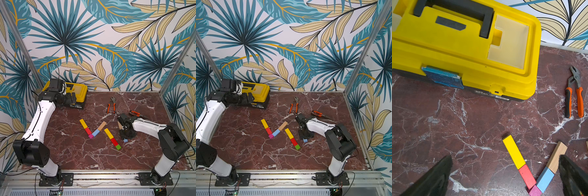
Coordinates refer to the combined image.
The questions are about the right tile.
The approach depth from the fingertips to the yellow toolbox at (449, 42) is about 0.14 meters.
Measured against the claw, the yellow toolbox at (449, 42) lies left.
